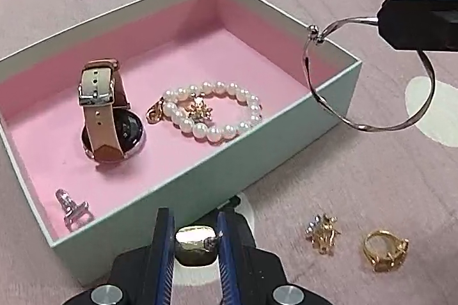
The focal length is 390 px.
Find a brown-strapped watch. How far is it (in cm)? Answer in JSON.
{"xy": [114, 139], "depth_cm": 21.8}
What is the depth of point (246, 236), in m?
0.11
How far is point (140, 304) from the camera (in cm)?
7.9
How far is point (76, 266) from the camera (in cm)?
16.4
